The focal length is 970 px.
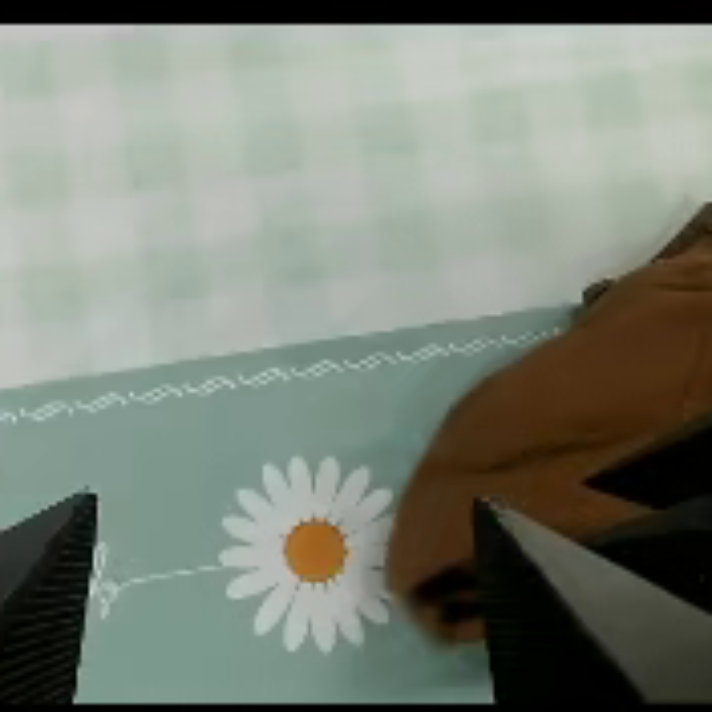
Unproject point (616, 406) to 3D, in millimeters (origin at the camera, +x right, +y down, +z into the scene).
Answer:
(157, 31, 597)

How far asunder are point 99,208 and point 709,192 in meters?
0.407

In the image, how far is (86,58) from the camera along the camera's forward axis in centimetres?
64.7

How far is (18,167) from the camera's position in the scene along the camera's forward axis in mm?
627

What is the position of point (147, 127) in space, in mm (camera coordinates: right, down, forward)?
(-138, -152, 642)

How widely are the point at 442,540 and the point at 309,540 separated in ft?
0.270

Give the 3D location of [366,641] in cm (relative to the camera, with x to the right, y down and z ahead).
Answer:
(0.6, 17.3, 58.7)

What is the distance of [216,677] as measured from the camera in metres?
0.574

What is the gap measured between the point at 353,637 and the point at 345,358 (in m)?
0.173

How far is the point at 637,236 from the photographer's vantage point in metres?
0.660

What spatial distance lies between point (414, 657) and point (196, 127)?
36.8 cm

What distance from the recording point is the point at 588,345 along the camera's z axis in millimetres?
607

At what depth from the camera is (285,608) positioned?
0.587 m

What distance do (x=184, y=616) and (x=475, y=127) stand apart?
1.222 ft

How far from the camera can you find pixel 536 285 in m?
0.646

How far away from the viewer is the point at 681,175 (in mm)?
673

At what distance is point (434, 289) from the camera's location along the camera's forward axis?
0.639 metres

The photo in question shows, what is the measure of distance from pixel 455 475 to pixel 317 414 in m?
0.094
